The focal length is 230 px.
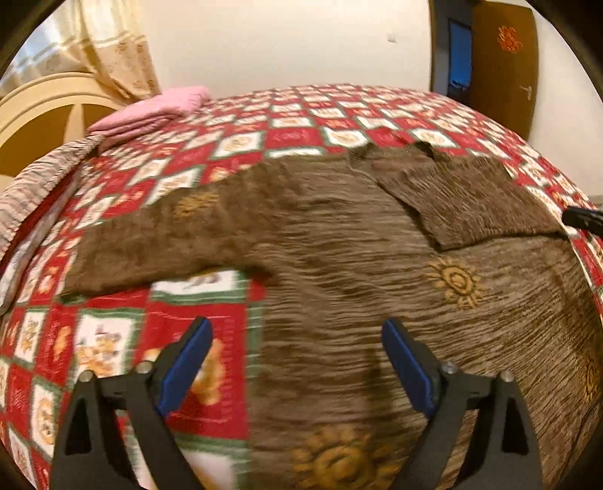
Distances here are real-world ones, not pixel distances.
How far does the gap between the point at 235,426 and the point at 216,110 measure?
2.968ft

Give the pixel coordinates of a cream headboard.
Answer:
(41, 109)

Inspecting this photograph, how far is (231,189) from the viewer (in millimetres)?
262

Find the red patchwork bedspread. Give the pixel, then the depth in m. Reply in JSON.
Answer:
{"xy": [286, 140], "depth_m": 0.353}

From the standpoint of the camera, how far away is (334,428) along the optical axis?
3.76 inches

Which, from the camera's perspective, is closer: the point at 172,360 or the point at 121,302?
the point at 172,360

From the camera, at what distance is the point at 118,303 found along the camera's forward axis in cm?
16.2

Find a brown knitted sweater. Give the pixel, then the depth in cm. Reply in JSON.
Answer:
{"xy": [338, 241], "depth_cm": 18.2}

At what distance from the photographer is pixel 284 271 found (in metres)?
0.161

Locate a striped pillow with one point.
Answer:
[41,181]

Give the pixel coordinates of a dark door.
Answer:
[501,64]

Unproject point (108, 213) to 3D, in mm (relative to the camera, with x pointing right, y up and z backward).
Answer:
(-304, 72, -282)

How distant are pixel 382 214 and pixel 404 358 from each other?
155 mm

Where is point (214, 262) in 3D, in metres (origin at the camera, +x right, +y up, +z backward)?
(-0.065, -0.005, -0.180)

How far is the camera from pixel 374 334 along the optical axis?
0.130 meters

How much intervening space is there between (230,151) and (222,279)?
26.5cm

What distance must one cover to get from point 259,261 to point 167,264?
0.088 meters

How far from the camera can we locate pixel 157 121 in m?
0.649

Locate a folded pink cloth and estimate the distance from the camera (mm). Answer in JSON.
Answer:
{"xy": [150, 109], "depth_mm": 635}

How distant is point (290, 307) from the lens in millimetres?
144

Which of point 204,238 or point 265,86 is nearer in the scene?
point 204,238

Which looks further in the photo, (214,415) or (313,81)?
(313,81)

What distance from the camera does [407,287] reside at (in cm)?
14.9
